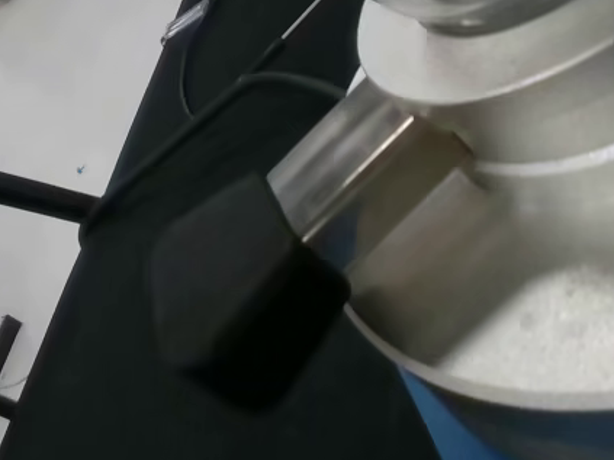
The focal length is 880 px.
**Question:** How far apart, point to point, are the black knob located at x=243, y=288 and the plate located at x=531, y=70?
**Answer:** 0.058 m

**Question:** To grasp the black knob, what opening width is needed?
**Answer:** 0.030 m

